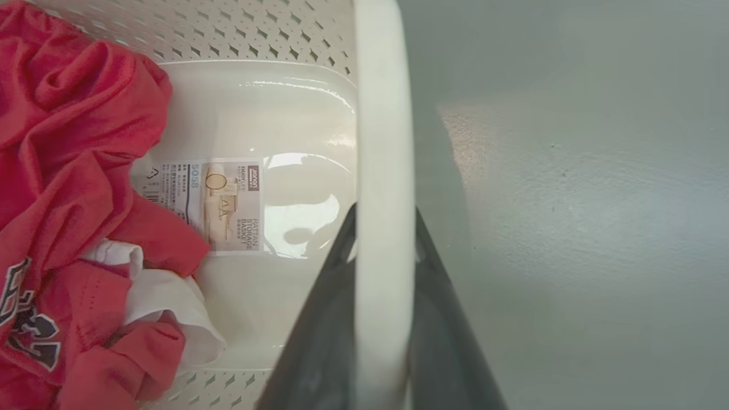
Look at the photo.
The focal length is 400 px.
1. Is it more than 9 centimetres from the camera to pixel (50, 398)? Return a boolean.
true
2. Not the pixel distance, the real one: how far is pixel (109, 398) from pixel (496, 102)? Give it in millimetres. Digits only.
224
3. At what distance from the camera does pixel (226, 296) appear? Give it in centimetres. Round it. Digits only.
24
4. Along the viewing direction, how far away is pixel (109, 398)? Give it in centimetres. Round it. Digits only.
17
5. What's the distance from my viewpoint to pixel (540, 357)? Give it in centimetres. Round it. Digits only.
20
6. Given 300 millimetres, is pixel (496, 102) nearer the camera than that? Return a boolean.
true
